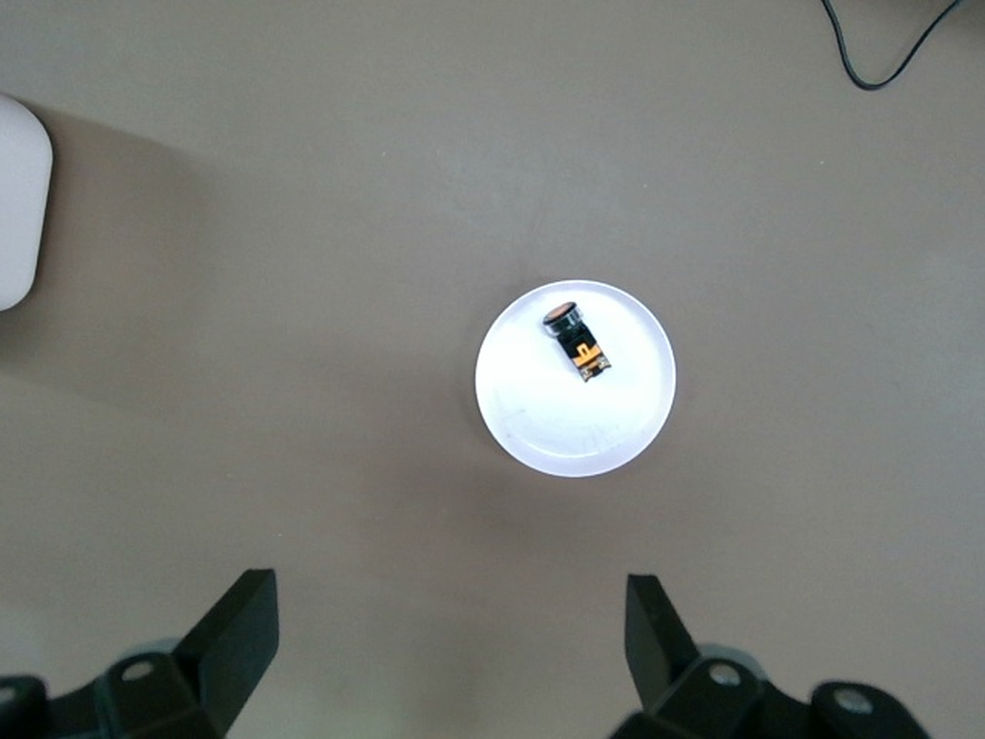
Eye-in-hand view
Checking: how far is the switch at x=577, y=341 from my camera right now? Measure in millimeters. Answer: 535 mm
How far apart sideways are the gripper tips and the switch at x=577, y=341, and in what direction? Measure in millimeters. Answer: right: 88 mm
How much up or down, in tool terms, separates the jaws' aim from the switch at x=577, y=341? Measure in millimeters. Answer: up: 44 mm
